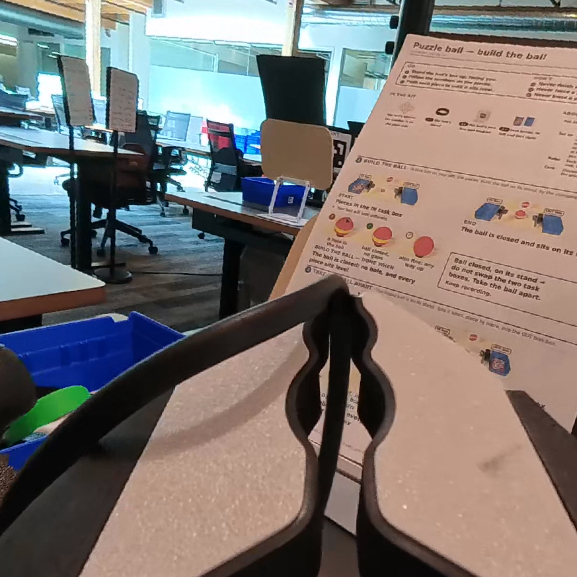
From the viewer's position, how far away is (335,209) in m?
0.54

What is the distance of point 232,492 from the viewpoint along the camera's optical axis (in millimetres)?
74

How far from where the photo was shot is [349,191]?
1.762 ft

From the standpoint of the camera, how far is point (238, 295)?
291.9 centimetres

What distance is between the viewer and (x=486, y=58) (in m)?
0.54

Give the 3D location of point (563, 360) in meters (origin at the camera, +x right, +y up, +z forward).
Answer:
(0.215, -0.057, 0.389)

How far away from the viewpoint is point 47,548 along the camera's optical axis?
6.9 cm

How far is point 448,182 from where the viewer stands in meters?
0.49

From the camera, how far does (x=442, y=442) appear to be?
80mm

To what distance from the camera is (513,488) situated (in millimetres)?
71
